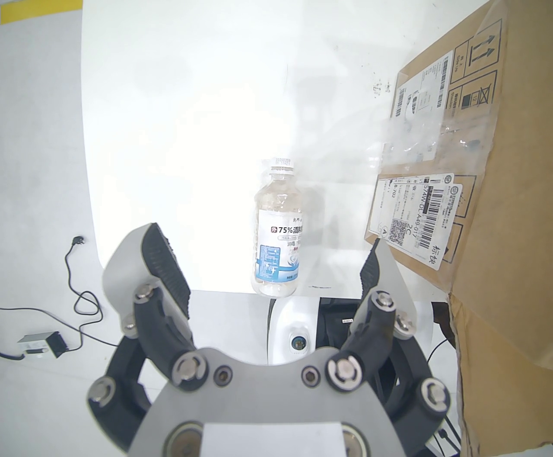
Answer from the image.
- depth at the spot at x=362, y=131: 0.280 metres
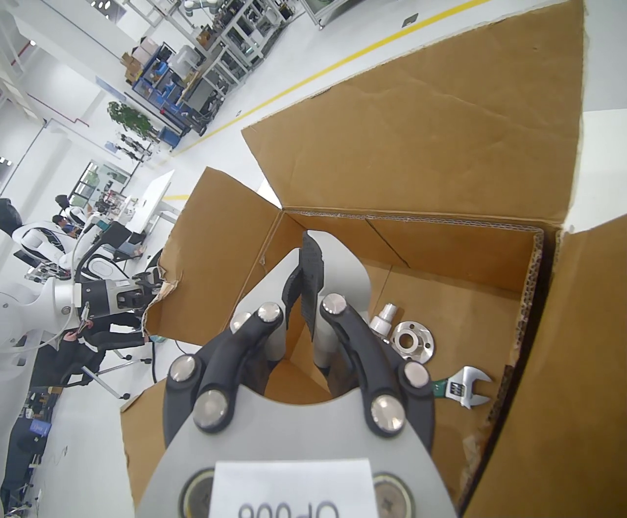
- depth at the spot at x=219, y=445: 0.051 metres
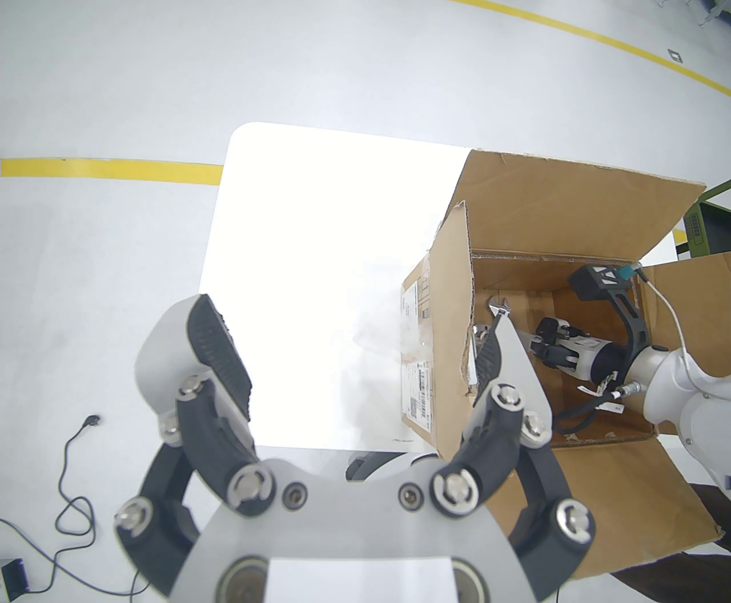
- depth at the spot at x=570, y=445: 0.305 metres
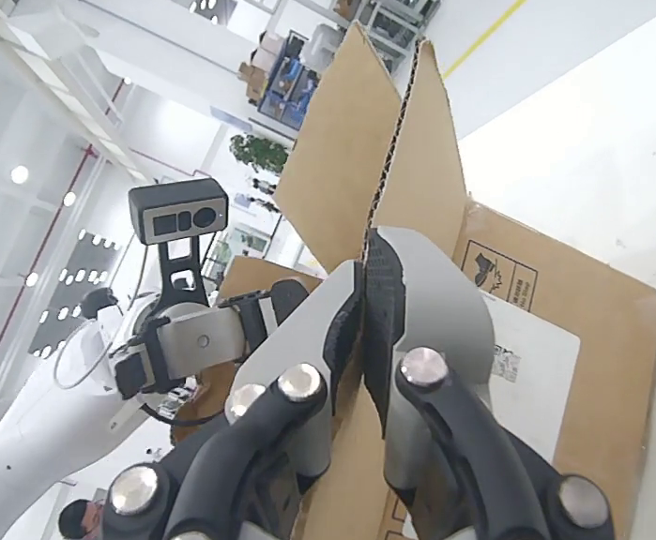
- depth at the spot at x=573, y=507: 0.064 metres
